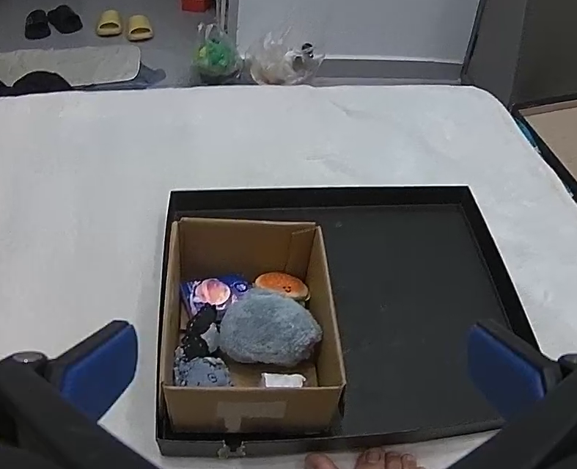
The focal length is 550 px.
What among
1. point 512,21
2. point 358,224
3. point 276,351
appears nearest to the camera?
point 276,351

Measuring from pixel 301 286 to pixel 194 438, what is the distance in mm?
196

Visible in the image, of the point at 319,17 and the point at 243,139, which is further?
the point at 319,17

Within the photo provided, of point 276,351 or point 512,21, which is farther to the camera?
point 512,21

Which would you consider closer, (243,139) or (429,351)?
(429,351)

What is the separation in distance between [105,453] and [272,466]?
1.412ft

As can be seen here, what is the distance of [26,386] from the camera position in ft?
0.27

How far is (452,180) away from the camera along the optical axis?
31.28 inches

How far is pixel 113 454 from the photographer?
0.07 m

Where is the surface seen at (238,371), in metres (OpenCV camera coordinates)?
(-0.048, 0.132, 0.513)

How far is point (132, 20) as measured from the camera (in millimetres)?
2011

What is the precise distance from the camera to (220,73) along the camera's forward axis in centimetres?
170.9

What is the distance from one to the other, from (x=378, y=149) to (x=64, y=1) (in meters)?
2.10

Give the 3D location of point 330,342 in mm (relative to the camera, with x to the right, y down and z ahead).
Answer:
(36, 95, 476)

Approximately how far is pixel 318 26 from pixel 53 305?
4.911ft

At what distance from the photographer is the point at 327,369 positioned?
0.47 metres

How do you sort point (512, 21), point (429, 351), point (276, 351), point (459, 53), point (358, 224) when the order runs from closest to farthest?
point (276, 351)
point (429, 351)
point (358, 224)
point (512, 21)
point (459, 53)

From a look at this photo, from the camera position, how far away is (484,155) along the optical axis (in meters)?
0.84

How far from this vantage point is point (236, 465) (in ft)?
1.50

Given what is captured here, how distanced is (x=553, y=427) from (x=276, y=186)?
697mm

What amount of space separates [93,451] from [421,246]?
0.64 metres

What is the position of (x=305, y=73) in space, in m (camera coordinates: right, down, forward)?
(0.055, -0.532, 1.763)

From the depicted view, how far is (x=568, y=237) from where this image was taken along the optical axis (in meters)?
0.70
